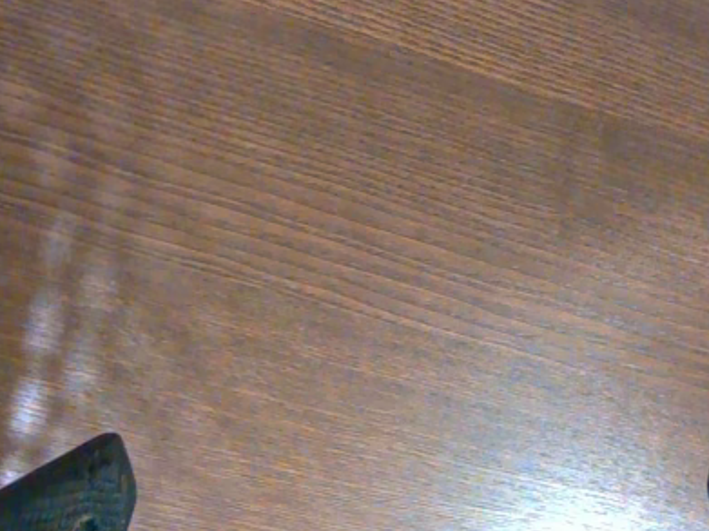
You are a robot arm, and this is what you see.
**Is the spot at [519, 347] out past 20 cm from the camera?**
yes

**how far between the spot at [519, 347] and the spot at [131, 294]
A rough figure will do.**
16 cm

**I'd like to know the distance between the spot at [570, 343] and the spot at [557, 229]. A rough figure will do.**
5 cm

**Estimate the distance from the camera to the spot at [131, 294]. A rough figure will do.**
25 cm

**Given the spot at [463, 508] and the spot at [699, 31], return the one farther from the camera.**
the spot at [463, 508]

**Measure the spot at [505, 327] to the spot at [463, 508], straight line. A rough figure will do.**
8 cm

**please estimate depth for the spot at [505, 327]
A rough figure will do.**
24 cm

**What's the distance from my viewpoint to the spot at [557, 229]? A rough figure will do.**
23 cm

